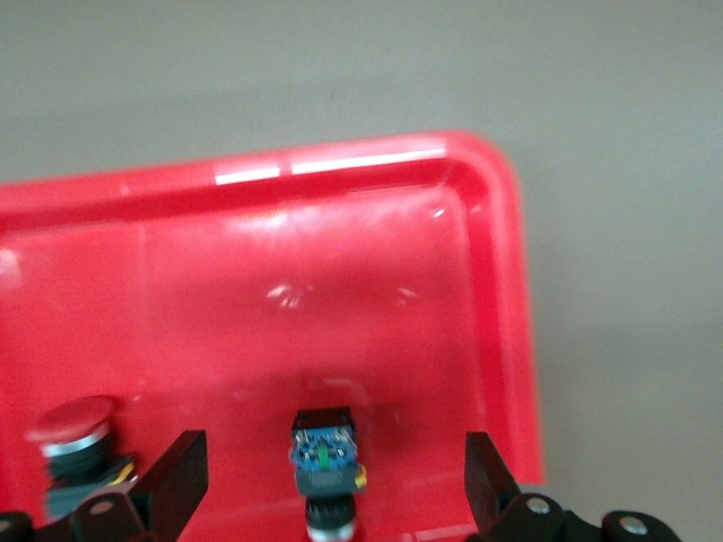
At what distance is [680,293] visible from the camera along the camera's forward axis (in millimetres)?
269

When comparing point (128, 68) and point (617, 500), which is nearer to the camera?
point (128, 68)

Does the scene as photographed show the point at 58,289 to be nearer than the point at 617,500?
Yes

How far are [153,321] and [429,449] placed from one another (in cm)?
18.4

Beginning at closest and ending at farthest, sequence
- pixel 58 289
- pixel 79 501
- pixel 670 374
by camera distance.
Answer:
pixel 79 501, pixel 58 289, pixel 670 374

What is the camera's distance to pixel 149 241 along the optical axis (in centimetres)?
25.0

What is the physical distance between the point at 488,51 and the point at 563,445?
0.243 meters

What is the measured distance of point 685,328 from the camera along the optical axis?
10.67 inches

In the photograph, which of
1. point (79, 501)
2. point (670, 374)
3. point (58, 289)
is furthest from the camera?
point (670, 374)

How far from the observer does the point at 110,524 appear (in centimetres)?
9.7

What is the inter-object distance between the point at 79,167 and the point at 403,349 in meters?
0.213

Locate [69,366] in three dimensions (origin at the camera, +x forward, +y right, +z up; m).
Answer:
(0.255, -0.174, -0.053)

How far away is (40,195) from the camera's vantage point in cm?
21.8

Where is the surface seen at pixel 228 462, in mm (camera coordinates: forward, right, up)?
(265, -83, -113)

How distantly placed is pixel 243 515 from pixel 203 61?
0.269 metres

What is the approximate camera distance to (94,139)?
0.801 ft

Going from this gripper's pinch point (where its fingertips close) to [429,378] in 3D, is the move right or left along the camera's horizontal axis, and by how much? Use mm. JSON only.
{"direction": "right", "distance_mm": 50}

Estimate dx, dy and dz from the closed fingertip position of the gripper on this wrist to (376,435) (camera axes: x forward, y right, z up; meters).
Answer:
(0.103, 0.018, -0.035)

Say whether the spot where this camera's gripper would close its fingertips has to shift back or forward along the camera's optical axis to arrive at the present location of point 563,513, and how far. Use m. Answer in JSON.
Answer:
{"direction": "back", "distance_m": 0.062}

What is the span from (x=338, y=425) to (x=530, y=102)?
0.214 meters

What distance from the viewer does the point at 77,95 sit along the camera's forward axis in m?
0.241

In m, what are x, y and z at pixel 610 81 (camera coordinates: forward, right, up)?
(0.254, 0.144, 0.114)

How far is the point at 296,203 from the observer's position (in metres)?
0.251

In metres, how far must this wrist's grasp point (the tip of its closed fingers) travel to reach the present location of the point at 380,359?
0.101

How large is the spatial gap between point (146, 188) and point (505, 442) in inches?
9.50

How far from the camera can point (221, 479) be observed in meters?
0.265

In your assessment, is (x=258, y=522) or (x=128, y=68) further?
(x=258, y=522)
